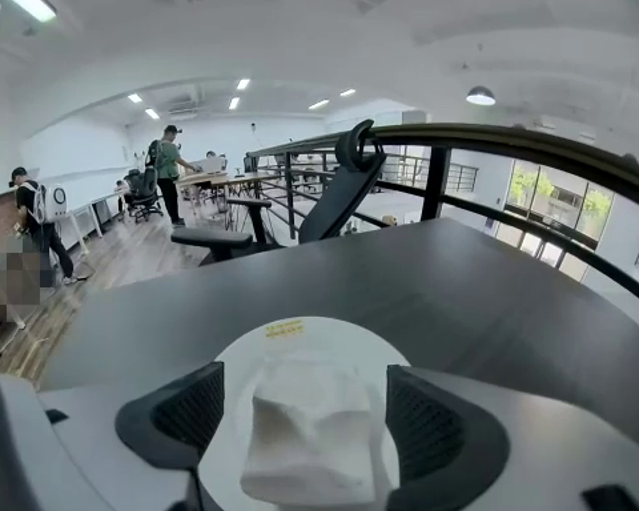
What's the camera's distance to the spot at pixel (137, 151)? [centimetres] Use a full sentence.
The distance between the lens and the spot at pixel (137, 151) is 549.4 cm.

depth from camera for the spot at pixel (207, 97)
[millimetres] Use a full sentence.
The spot at pixel (207, 97) sits 4994 mm from the camera.

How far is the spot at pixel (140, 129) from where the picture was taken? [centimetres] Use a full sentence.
Looking through the camera, the spot at pixel (140, 129) is about 509.5 cm away.

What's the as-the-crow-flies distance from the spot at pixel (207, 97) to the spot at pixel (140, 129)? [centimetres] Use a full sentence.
A string stretched from the spot at pixel (207, 97) to the spot at pixel (140, 129) would measure 291.7 cm.

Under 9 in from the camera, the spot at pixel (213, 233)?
No.

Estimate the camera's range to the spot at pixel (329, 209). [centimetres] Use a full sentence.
Measured from the camera, the spot at pixel (329, 209) is 75.6 cm away.

